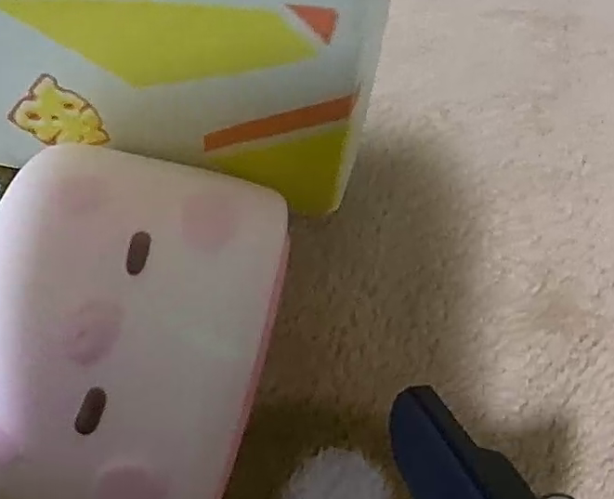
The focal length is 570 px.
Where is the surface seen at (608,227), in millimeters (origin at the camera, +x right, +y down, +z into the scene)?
(91, -6, 155)

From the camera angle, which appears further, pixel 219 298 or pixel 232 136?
pixel 232 136

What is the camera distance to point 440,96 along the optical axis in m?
0.166

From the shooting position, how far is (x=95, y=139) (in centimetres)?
12.0

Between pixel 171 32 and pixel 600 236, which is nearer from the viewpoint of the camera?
pixel 171 32

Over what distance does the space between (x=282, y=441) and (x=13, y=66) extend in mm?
102

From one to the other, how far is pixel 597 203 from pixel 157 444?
141mm

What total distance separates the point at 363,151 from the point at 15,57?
0.095 m

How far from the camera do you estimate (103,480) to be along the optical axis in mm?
79

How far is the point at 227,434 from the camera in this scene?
0.085 m

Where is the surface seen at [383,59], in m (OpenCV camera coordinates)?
(0.025, -0.058, 0.169)

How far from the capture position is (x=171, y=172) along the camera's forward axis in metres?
0.101

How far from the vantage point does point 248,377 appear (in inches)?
3.45

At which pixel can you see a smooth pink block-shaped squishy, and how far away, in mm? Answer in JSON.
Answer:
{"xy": [118, 348], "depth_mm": 81}

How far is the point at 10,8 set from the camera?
80mm

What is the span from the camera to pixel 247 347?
88 millimetres

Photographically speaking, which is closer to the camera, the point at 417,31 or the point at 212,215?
the point at 212,215

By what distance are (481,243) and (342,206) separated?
0.039m
